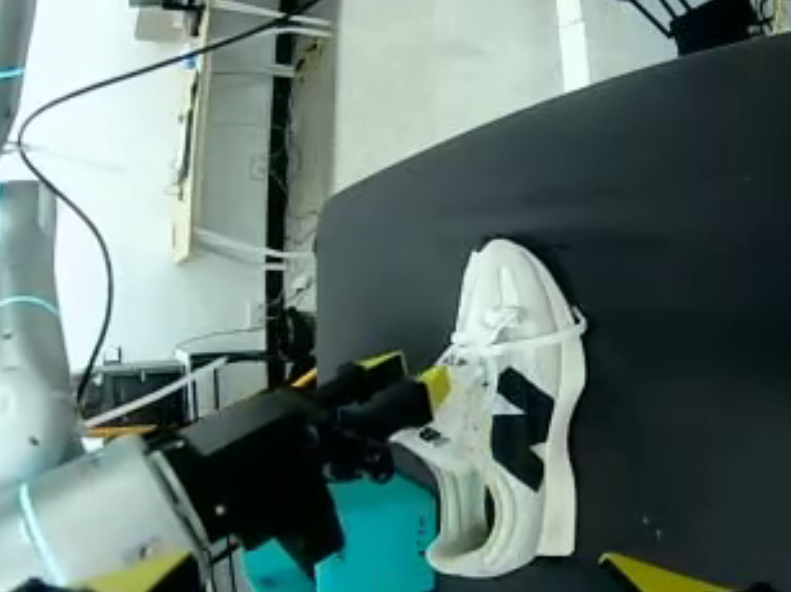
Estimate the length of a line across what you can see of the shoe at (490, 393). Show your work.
Actual span ≈ 27.8 cm
Edge pixels: (480, 574), (499, 240)
Apparent span = sqrt((499 - 480)^2 + (574 - 240)^2) = 335 px
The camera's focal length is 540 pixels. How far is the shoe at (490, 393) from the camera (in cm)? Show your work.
Depth = focal length * actual span / apparent span = 540 * 27.8 / 335 = 44.8 cm
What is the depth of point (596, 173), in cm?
39.6
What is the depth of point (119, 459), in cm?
25.8
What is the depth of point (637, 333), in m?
0.376
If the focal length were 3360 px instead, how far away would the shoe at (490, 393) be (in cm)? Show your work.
Depth = focal length * actual span / apparent span = 3360 * 27.8 / 335 = 278.8 cm
